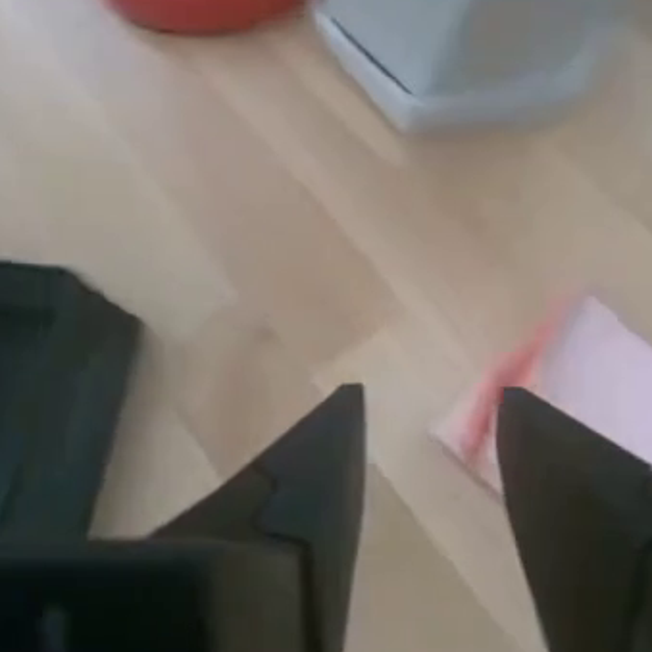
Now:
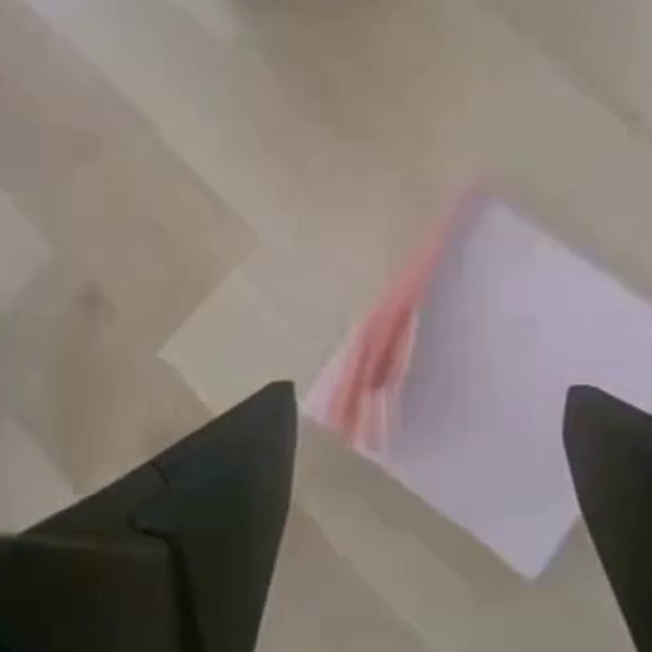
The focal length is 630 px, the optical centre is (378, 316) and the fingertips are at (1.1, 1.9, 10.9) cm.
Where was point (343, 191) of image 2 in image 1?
[478, 282]
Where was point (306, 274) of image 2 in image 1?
[442, 336]
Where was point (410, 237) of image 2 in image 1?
[527, 320]
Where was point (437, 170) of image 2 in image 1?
[550, 276]
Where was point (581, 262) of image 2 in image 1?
[649, 353]
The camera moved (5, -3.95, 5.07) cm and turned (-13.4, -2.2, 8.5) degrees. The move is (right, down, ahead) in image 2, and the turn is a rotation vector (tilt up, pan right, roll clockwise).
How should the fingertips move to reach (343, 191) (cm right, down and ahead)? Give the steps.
Same point in image 1: (478, 282)
Lens distortion: small
Without the rotation = (478, 282) rotated by (13.4, 2.2, -8.5) degrees = (490, 112)
Parallax in x = 490 - 343 = 147 px
Pixels from centre = 490 - 378 = 112 px
Depth = (focal length * move right - pixels from centre * move ahead) / parallax = (630 * 5 - 112 * 5.07) / 147 = (3150 - 567.84) / 147 = 2582.16 / 147 = 17.6 cm
Right of the camera = (x - centre x) * depth / focal length = (343 - 378) * 17.6 / 630 = -1.0 cm
Down from the camera = (y - centre y) * depth / focal length = (191 - 316) * 17.6 / 630 = -3.5 cm
From the fingertips = (right, down, depth) - fingertips = (-1.0, -3.5, 17.6) - (1.1, 1.9, 10.9) = (-2.1, -5.4, 6.7) cm
Would closing now pinch that exact spot? no
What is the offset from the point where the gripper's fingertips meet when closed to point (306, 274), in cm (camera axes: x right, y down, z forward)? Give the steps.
Same point in image 1: (442, 336)
Lens distortion: small
Without the rotation = (442, 336) rotated by (13.4, 2.2, -8.5) degrees = (459, 175)
Parallax in x = 459 - 306 = 153 px
Pixels from centre = 459 - 378 = 81 px
Depth = (focal length * move right - pixels from centre * move ahead) / parallax = (630 * 5 - 81 * 5.07) / 153 = (3150 - 410.67) / 153 = 2739.33 / 153 = 17.9 cm
Right of the camera = (x - centre x) * depth / focal length = (306 - 378) * 17.9 / 630 = -2.0 cm
Down from the camera = (y - centre y) * depth / focal length = (274 - 316) * 17.9 / 630 = -1.2 cm
From the fingertips = (right, down, depth) - fingertips = (-2.0, -1.2, 17.9) - (1.1, 1.9, 10.9) = (-3.1, -3.1, 7.0) cm
Would closing now pinch that exact spot? no
